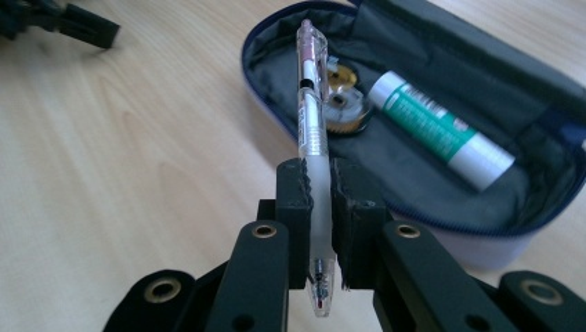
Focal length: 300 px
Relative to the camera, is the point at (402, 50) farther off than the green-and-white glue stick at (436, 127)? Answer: Yep
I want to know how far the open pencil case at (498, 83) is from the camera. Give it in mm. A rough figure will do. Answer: 191 millimetres
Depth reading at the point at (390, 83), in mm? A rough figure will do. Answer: 205 millimetres
